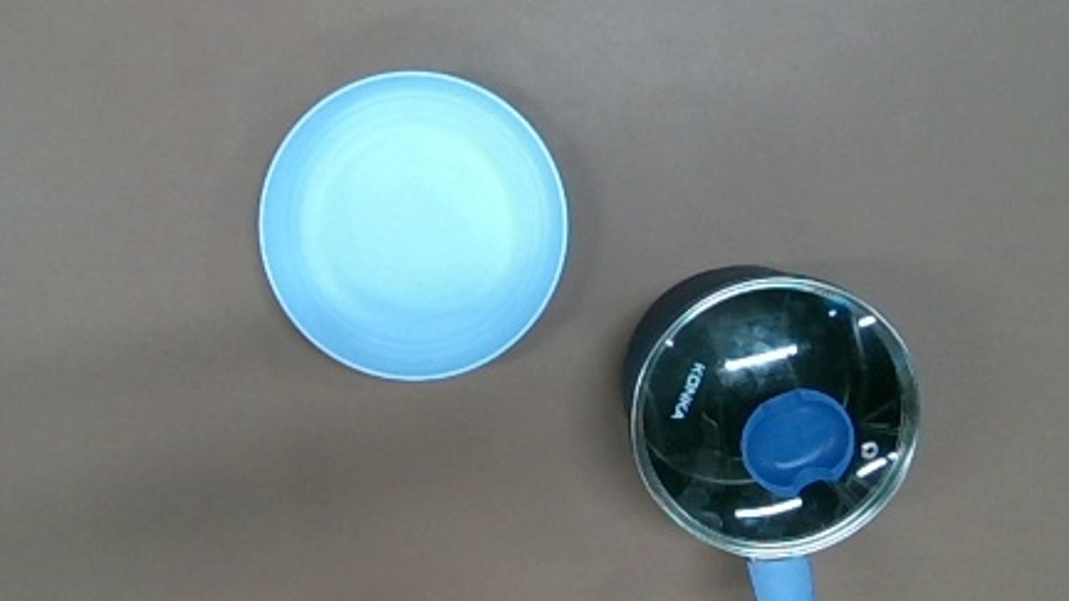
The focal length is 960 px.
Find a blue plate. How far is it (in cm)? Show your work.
Position in the image: (414, 221)
Edges: (258, 227), (567, 227)
Apparent span = 567 - 258 = 309 px
Real span ≈ 20.2 cm
Depth = focal length · real span / apparent span = 960 · 20.2 / 309 = 62.8 cm
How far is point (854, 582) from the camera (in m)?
0.679
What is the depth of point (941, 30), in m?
0.621
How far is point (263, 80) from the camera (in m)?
0.637
